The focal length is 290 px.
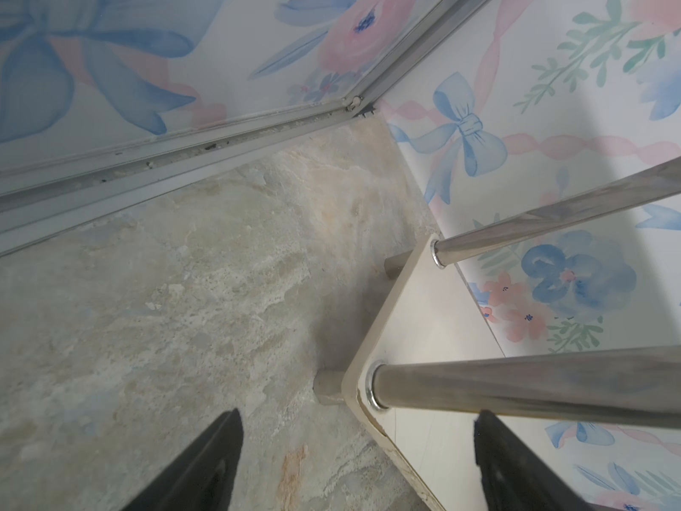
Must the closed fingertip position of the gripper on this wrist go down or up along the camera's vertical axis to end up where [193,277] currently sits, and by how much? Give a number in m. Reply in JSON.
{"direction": "up", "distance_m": 0.039}

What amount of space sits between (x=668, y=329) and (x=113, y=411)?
0.65m

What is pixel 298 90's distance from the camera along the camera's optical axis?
344mm

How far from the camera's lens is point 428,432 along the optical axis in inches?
8.36

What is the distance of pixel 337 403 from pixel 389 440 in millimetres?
62

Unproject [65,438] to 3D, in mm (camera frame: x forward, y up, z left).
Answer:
(140, -80, 128)

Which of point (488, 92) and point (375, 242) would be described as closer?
point (375, 242)

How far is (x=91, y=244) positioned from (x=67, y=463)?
101 millimetres

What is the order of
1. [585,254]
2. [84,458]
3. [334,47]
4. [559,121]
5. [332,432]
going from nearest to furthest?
[84,458] < [332,432] < [334,47] < [559,121] < [585,254]

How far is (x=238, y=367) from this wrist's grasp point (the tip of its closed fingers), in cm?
13.1

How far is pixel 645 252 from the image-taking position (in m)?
0.37

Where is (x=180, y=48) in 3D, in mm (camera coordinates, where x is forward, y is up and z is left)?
(180, 115, 95)

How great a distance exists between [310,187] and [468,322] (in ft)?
0.72

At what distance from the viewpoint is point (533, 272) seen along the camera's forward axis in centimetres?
46.0

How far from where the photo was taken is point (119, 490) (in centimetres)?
14.6

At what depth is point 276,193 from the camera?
0.26 meters

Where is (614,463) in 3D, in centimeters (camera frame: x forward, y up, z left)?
(53.5, -39.3, -55.7)

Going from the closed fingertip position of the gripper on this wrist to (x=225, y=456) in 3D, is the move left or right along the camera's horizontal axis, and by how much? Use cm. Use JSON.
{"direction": "left", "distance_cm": 3.7}

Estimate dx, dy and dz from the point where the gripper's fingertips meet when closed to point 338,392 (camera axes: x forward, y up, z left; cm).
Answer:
(13.1, -4.8, 0.6)

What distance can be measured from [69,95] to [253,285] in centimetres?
14.0

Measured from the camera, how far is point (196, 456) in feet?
0.24

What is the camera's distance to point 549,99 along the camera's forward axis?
1.173 ft

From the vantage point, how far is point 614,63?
1.032 ft

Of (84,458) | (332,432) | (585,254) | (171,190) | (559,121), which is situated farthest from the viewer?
(585,254)

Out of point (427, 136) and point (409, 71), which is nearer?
point (409, 71)

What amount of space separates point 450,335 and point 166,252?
24.8 cm

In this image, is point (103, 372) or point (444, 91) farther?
point (444, 91)
